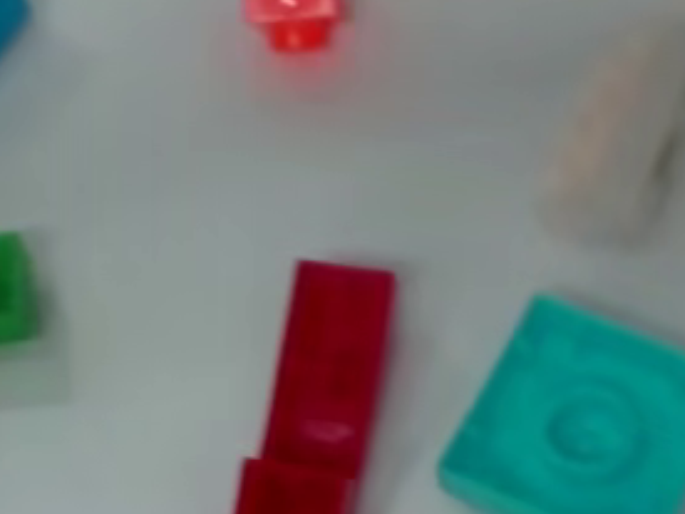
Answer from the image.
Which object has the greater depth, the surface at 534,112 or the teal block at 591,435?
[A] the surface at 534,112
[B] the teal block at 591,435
A
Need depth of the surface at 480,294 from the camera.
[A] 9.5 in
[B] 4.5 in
A
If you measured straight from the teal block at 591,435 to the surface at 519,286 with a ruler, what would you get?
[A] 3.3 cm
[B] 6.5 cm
A
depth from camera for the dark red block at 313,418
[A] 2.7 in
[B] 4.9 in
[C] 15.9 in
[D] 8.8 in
D
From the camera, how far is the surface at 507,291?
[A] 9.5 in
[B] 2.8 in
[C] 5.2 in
A
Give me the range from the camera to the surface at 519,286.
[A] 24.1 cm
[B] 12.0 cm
A
